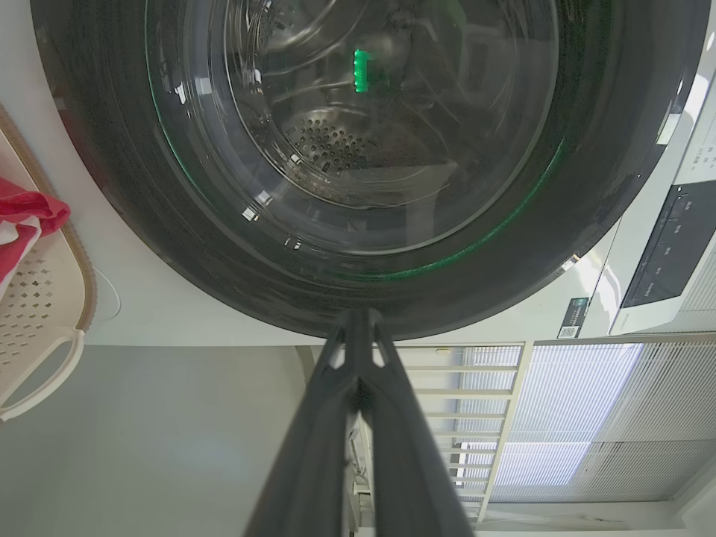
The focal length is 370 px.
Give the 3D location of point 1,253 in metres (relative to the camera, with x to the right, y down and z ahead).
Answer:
(-0.309, -0.013, 0.303)

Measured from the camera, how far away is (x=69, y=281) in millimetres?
415

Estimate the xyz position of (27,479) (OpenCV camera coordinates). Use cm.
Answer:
(-44.5, 28.5, 45.4)

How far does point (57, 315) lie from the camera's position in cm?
41.9

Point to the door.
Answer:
(359, 283)

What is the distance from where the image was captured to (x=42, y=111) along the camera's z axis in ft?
1.130

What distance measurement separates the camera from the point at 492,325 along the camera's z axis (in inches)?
16.78

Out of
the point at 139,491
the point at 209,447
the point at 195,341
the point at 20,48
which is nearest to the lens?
the point at 20,48

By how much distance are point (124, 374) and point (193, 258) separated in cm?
41.9

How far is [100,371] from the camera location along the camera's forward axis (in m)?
0.587

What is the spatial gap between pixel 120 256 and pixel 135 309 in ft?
0.256

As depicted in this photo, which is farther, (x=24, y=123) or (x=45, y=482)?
(x=45, y=482)

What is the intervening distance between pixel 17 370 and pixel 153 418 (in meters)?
0.414

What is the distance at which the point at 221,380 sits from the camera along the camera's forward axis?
102.6 centimetres

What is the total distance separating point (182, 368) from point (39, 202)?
0.600m

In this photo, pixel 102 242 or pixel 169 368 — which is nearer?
pixel 102 242

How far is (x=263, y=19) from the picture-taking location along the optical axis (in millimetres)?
317

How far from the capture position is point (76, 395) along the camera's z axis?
53.9 cm
